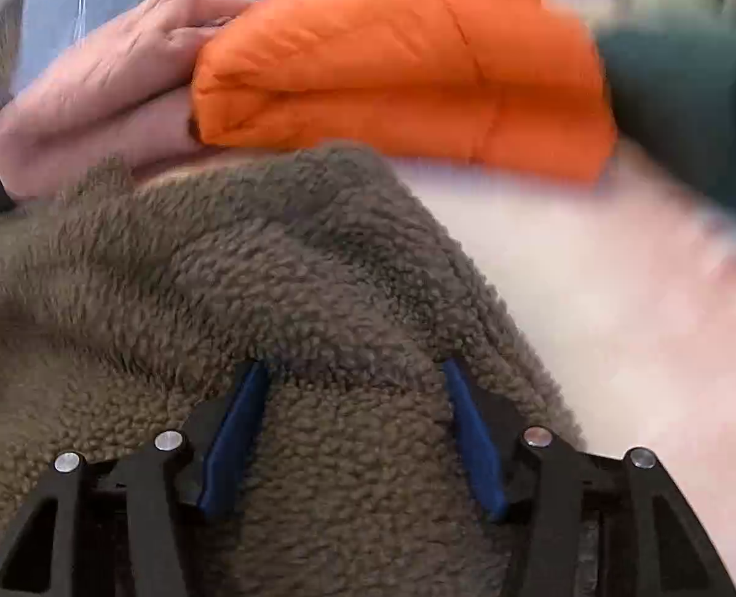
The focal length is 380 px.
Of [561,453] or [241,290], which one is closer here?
[561,453]

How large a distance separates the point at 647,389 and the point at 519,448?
91mm

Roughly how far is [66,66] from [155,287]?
222mm

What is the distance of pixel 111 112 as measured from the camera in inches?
6.96

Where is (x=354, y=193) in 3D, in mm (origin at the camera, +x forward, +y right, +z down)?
(108, -4, -31)

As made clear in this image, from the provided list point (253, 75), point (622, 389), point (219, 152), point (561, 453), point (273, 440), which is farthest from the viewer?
point (219, 152)

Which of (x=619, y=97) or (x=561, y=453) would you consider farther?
(x=619, y=97)

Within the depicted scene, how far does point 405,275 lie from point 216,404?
0.199 ft

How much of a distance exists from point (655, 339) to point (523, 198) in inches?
3.62

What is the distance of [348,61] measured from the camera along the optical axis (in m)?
0.14

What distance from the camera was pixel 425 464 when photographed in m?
0.08

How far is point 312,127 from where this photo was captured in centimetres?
16.6

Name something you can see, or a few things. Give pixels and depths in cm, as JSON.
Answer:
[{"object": "folded orange puffer jacket", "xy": [406, 56], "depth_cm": 14.1}]

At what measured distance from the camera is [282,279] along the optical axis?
98mm

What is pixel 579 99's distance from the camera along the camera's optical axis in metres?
0.14

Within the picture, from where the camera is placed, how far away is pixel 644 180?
0.18 metres

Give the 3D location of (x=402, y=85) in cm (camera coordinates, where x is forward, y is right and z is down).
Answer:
(15.0, 1.6, -9.4)

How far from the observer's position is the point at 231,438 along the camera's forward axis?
0.07 metres
